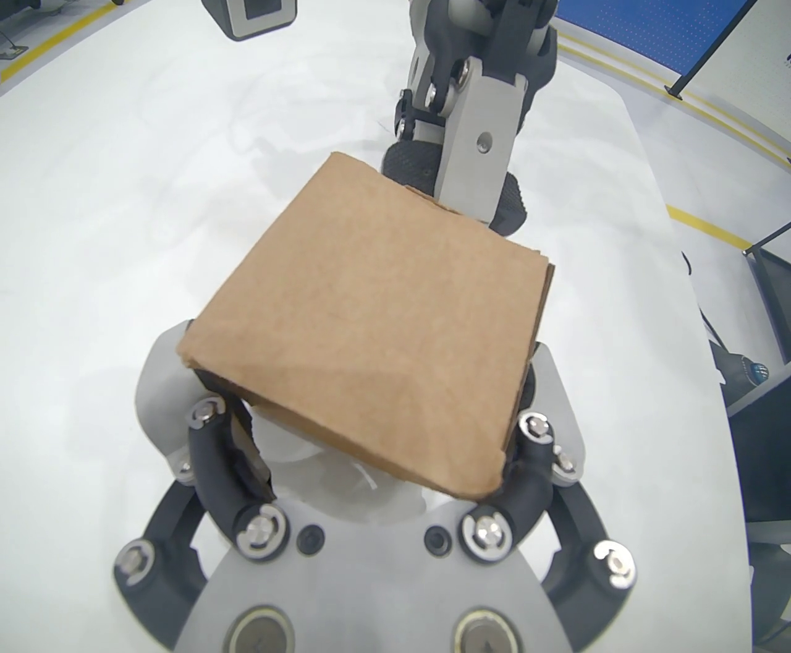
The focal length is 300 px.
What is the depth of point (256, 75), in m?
0.243
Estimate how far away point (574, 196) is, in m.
0.268
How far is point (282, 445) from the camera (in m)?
0.133
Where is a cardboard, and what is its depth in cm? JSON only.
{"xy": [377, 323], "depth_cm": 7.9}
